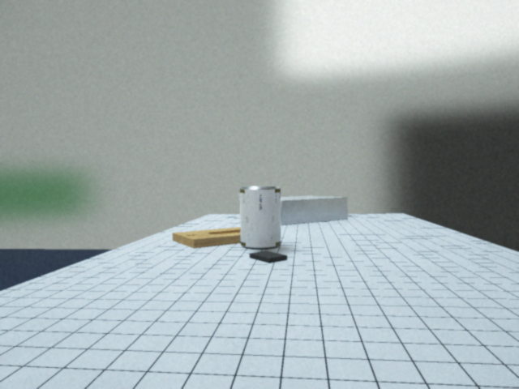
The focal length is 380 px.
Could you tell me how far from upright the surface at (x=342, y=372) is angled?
90°.
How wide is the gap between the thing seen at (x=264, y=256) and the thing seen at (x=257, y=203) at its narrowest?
2 inches.
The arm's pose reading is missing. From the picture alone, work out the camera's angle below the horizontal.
2°.
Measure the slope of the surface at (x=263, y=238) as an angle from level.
90°.
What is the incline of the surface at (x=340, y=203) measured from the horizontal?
90°.
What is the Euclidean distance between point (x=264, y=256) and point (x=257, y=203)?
5 inches.
